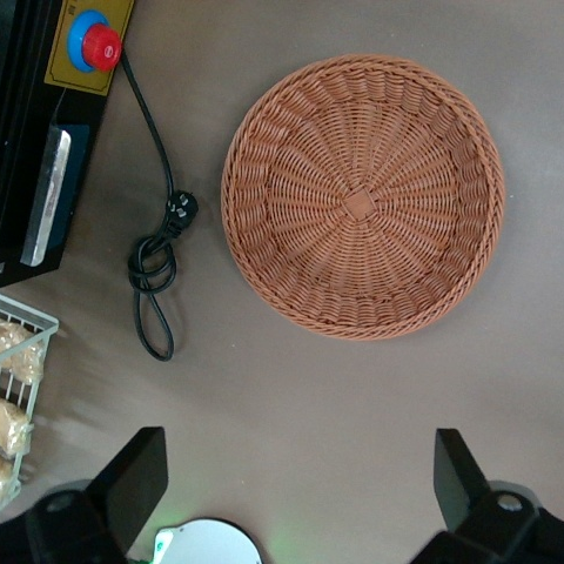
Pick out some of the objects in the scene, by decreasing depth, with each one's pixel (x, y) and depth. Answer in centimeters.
1. black power cord: [152, 261], 57.6 cm
2. round wicker basket: [363, 195], 50.5 cm

